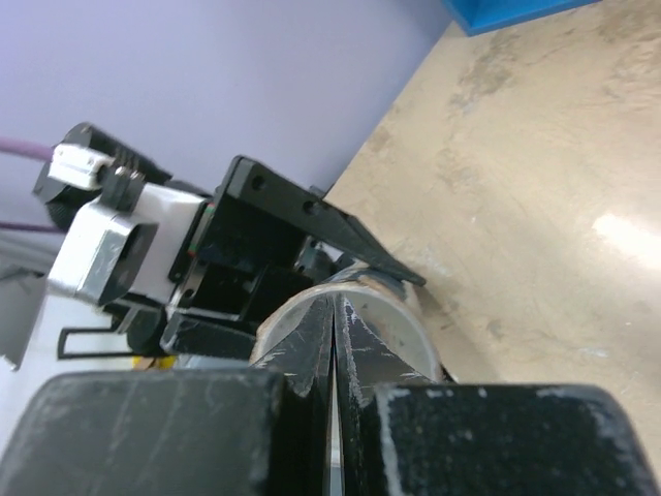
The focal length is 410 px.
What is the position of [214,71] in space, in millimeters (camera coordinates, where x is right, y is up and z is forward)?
(-177, 260, 575)

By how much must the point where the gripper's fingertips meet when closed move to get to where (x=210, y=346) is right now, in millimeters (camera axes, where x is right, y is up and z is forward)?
(-68, -32, 70)

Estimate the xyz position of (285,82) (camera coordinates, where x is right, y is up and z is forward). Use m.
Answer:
(-0.081, 0.263, 0.619)

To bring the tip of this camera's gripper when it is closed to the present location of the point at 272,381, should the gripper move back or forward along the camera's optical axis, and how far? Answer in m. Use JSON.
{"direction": "back", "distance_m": 0.113}

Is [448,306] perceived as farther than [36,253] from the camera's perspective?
No

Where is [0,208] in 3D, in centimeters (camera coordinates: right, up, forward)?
(-47.4, 6.5, 56.2)

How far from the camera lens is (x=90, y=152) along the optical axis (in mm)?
179

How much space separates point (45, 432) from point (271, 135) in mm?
670

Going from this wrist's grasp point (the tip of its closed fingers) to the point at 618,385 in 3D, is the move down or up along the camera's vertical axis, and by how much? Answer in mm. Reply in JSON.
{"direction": "down", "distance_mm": 90}

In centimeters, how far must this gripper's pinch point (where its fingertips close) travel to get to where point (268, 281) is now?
11.3

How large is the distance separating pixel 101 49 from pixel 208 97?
0.141 m

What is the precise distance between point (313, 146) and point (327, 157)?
0.120 ft

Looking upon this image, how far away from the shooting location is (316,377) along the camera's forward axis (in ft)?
0.245

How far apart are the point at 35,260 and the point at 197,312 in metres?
0.529

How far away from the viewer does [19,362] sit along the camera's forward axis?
917 millimetres

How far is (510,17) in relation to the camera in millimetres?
532

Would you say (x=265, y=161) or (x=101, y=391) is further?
(x=265, y=161)

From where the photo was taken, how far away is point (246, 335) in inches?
9.00

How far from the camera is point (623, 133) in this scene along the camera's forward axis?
1.278 feet

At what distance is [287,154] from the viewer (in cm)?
69.3

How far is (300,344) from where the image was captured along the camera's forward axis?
3.73 inches

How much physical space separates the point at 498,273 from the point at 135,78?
0.526 metres

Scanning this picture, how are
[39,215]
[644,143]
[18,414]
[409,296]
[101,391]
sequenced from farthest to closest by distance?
[18,414] > [39,215] > [644,143] > [409,296] > [101,391]

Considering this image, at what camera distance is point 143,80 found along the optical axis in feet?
1.795

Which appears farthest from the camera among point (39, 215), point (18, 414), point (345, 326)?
point (18, 414)

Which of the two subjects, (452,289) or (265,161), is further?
(265,161)

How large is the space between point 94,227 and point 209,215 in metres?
0.059
